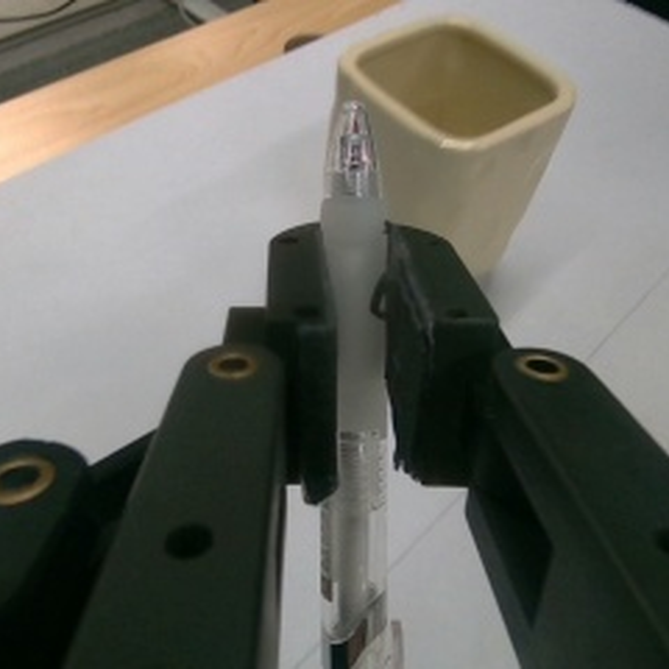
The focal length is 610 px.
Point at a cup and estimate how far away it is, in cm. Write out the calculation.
Position in the image: (469, 104)
Endpoints: (339, 72), (536, 182)
Size in pixels = sqrt((536 - 339)^2 + (182 - 72)^2) = 226 px
Real size ≈ 9.9 cm
Depth = focal length * real size / size in pixels = 610 * 9.9 / 226 = 26.7 cm
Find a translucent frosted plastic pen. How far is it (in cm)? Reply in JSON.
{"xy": [349, 210], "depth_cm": 10.0}
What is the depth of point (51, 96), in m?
0.432
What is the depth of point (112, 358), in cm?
28.4
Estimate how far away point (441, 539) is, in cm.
24.5
